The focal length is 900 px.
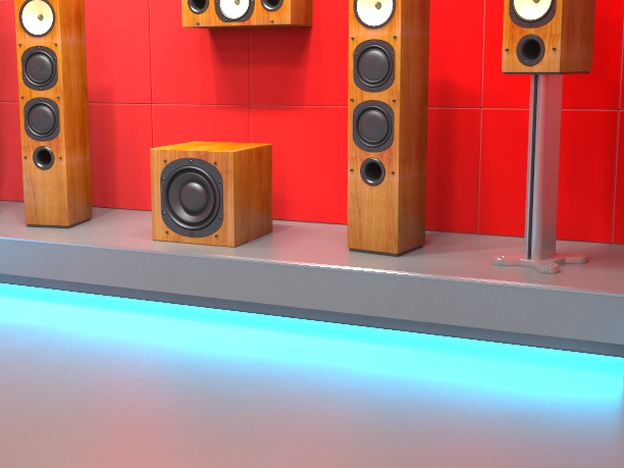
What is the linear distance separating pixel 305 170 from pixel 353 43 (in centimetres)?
83

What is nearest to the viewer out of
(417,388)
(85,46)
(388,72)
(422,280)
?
(417,388)

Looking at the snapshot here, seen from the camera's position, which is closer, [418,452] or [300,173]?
[418,452]

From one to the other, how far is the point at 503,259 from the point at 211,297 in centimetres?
102

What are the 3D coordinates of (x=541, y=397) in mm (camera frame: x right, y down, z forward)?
(640, 454, 2584)

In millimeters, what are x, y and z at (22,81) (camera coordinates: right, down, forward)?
(-1197, -633, 3666)

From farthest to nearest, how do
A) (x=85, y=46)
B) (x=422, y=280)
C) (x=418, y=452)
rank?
(x=85, y=46)
(x=422, y=280)
(x=418, y=452)

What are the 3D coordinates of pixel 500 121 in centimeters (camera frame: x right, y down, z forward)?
(73, -44, 354)

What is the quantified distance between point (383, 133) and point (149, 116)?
1.40 metres

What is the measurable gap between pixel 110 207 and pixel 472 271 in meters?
1.98

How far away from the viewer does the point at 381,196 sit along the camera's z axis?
3205mm

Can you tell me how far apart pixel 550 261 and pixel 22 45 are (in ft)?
7.33

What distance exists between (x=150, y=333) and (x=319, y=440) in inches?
41.7

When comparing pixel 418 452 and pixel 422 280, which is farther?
pixel 422 280

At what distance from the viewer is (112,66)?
13.6 feet

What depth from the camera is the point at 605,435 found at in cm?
232

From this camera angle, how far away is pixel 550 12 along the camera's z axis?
286 centimetres

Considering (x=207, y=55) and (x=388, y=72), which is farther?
(x=207, y=55)

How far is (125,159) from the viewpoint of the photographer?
420 cm

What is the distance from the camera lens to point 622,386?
2.67 m

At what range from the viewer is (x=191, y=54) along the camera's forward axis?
13.1 ft

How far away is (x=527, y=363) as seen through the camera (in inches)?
113

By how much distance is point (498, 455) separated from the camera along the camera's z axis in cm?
220
